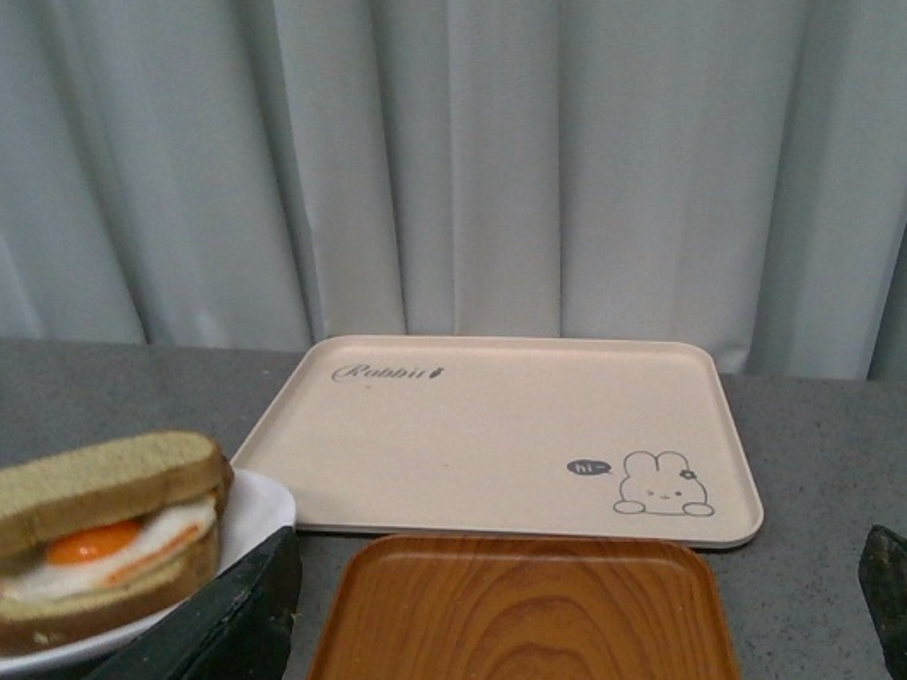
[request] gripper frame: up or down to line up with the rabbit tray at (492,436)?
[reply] down
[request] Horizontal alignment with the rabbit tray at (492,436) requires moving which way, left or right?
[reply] left
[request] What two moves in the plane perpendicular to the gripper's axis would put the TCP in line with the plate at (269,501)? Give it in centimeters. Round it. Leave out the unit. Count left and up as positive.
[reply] 16, -20
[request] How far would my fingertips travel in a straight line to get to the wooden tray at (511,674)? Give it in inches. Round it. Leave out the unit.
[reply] 11
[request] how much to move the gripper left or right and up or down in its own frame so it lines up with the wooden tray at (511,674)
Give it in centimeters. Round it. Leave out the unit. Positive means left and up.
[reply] 1, -24
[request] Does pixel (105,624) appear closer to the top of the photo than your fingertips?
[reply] no
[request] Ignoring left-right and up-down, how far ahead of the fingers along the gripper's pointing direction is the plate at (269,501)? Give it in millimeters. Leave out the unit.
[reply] 255
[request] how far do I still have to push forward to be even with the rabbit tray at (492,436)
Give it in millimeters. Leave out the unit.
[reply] 376
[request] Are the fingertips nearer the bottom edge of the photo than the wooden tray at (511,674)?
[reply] no
